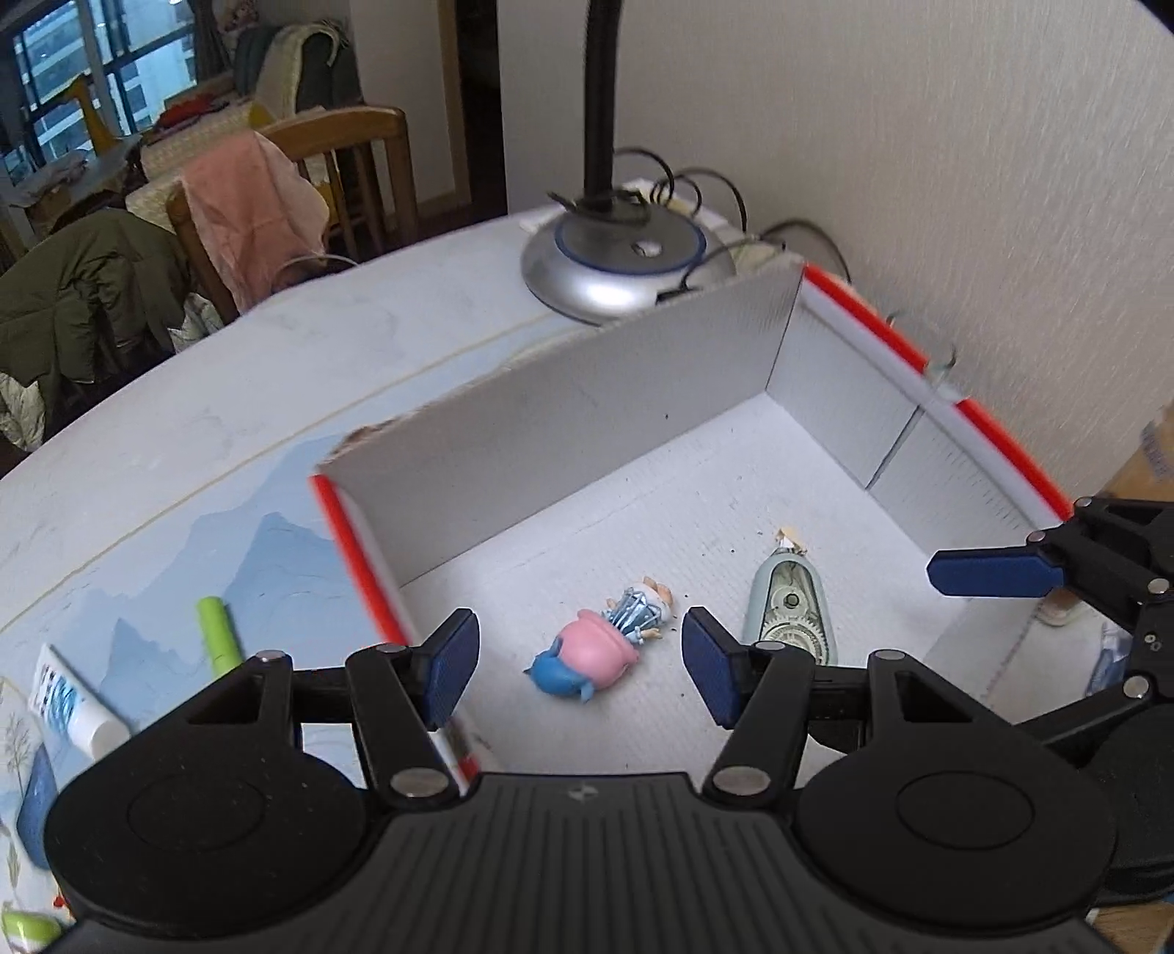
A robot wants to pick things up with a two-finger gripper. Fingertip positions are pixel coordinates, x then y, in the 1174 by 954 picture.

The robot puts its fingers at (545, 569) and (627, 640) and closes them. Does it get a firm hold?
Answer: No

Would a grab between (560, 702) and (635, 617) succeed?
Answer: No

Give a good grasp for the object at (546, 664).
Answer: [[558, 613], [643, 689]]

